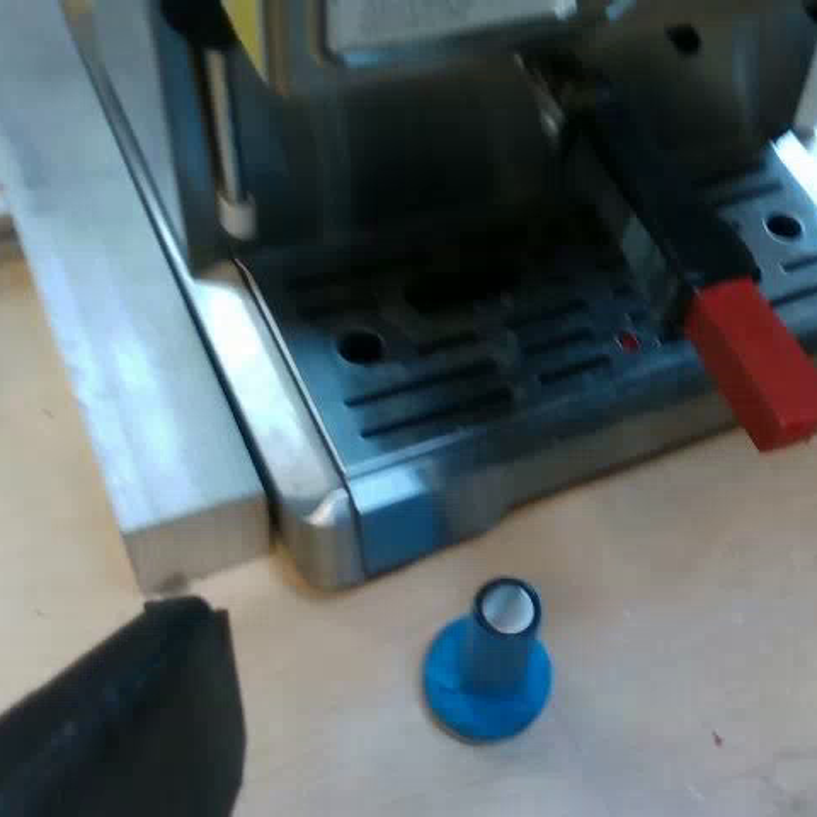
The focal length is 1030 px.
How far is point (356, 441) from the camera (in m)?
0.395
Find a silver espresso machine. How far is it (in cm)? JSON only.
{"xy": [441, 341], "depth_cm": 42.9}
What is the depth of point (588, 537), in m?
0.454
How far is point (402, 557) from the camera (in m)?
0.414
